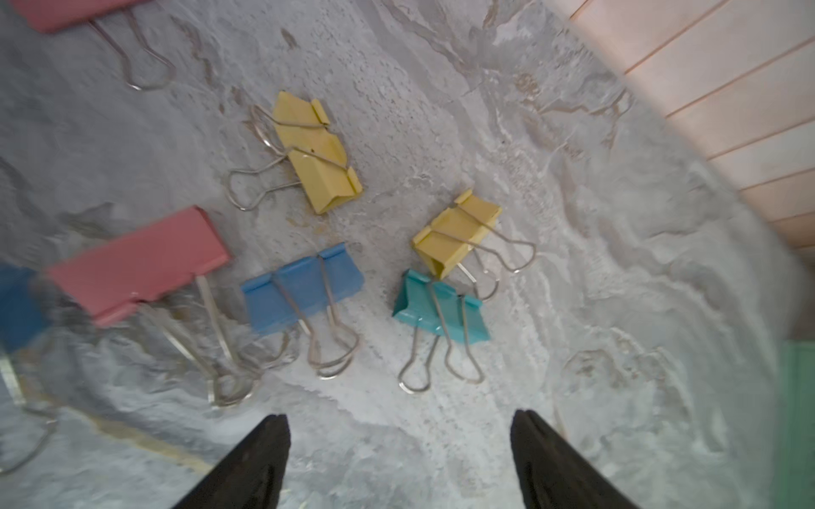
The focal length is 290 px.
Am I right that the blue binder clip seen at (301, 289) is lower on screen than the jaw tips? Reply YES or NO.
NO
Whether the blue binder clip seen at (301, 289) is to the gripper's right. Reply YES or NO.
NO
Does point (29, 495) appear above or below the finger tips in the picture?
below
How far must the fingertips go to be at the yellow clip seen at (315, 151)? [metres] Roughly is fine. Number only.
0.11
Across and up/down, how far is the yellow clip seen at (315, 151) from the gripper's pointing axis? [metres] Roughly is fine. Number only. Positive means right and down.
[-0.04, -0.07]
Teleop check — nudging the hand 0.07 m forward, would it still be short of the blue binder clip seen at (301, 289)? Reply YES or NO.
NO
